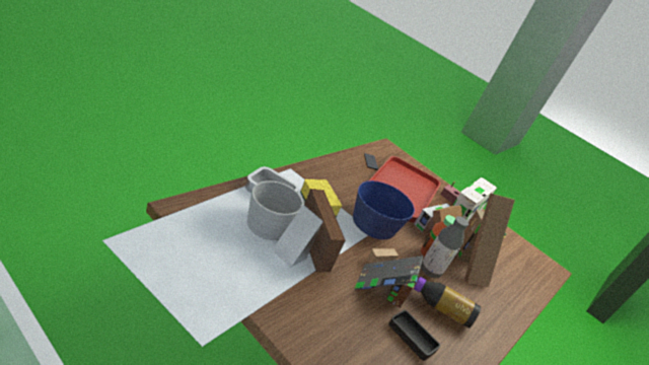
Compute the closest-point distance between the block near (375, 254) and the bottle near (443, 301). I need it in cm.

roughly 7 centimetres

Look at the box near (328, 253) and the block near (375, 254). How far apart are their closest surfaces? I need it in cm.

roughly 10 centimetres

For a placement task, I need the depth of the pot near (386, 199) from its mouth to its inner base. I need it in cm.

roughly 7 centimetres

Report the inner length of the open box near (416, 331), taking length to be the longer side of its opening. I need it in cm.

roughly 9 centimetres

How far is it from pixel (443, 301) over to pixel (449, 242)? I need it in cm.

roughly 13 centimetres

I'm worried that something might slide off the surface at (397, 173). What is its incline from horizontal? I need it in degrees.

roughly 0°

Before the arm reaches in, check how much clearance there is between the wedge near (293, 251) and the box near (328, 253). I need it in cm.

roughly 1 centimetre

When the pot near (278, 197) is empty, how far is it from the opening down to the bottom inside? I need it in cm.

roughly 8 centimetres

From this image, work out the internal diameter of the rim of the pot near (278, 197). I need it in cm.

roughly 11 centimetres

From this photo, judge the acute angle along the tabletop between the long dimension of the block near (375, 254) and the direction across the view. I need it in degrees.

roughly 21°

